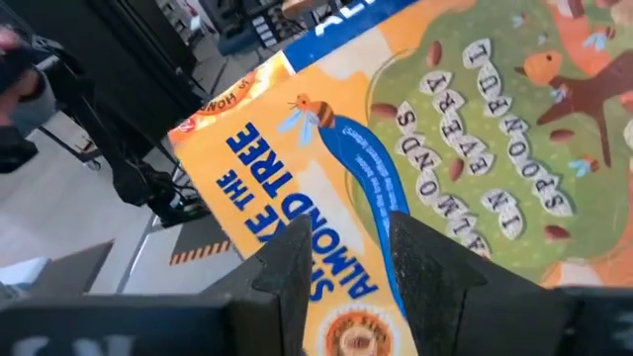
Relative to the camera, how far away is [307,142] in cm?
18.6

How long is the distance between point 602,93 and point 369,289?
177mm

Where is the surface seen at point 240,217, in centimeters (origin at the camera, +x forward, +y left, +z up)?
(18.6, 4.3, -2.3)

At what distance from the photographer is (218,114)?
0.607ft

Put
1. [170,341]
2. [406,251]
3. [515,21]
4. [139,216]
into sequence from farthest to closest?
1. [139,216]
2. [515,21]
3. [406,251]
4. [170,341]

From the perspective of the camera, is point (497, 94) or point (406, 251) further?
point (497, 94)

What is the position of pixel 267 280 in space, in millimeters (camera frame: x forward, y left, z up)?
(63, 9, -20)

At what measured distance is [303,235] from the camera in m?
0.086

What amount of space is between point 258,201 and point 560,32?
0.202m

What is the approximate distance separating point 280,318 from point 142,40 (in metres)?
0.515

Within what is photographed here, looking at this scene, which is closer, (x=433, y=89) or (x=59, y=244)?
(x=433, y=89)

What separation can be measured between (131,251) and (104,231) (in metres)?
0.632

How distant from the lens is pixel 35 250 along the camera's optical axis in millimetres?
2887

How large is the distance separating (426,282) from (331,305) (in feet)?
0.423

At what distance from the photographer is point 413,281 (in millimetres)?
82

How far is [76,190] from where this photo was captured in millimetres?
3524

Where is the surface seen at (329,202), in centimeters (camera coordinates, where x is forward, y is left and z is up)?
(18.8, -0.9, -1.4)

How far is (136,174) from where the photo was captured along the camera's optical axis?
0.667m

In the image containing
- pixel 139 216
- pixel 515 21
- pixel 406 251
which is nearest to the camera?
pixel 406 251

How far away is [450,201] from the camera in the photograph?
18.8cm

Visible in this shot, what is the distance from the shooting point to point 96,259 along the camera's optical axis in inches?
99.06

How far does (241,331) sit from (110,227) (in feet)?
10.961
